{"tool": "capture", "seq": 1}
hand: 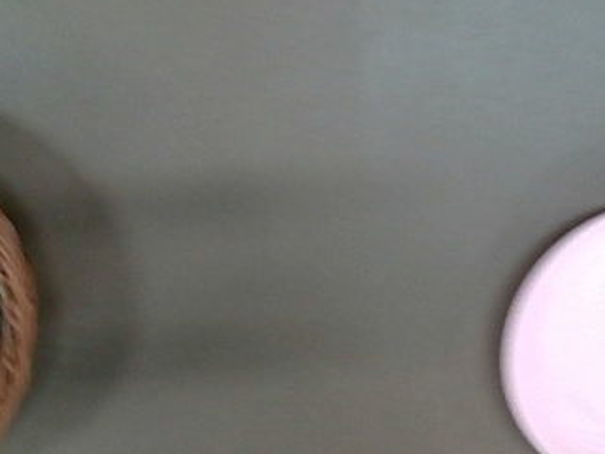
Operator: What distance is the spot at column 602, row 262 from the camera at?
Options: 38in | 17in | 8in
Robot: 17in
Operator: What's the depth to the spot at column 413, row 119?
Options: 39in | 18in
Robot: 18in
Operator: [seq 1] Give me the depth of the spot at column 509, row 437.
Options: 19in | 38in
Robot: 19in
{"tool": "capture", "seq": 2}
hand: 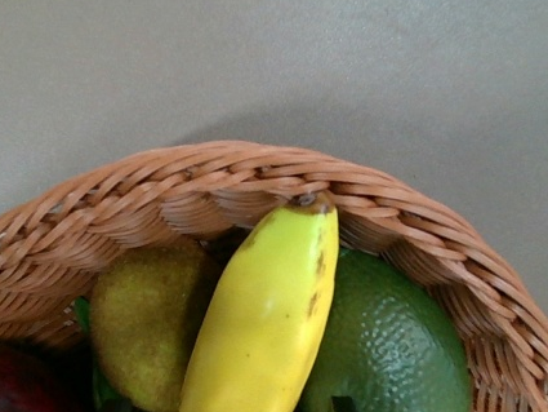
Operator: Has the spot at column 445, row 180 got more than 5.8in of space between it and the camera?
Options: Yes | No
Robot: Yes
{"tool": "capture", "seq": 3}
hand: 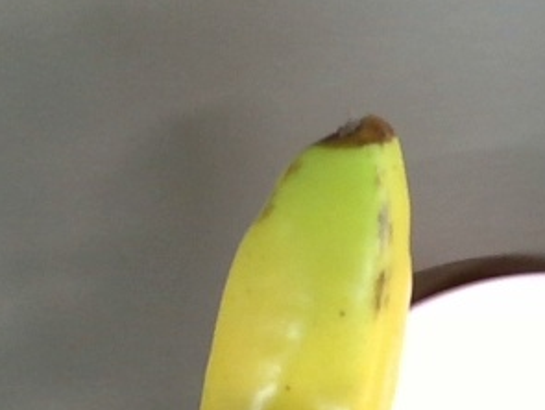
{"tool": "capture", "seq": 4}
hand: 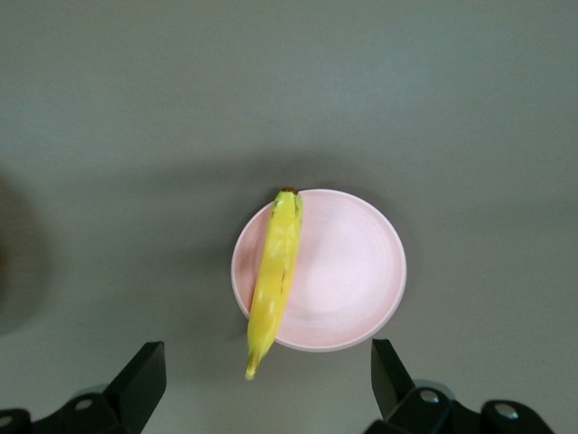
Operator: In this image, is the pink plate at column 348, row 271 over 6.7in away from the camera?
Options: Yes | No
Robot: Yes
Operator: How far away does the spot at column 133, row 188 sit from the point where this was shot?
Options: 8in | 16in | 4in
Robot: 16in
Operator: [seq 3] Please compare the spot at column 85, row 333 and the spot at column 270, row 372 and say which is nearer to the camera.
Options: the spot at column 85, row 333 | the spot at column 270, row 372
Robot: the spot at column 270, row 372
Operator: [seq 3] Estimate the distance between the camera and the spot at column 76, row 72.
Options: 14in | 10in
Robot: 10in
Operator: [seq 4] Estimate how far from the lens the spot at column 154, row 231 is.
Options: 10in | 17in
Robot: 17in
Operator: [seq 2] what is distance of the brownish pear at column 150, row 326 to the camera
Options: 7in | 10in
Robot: 7in
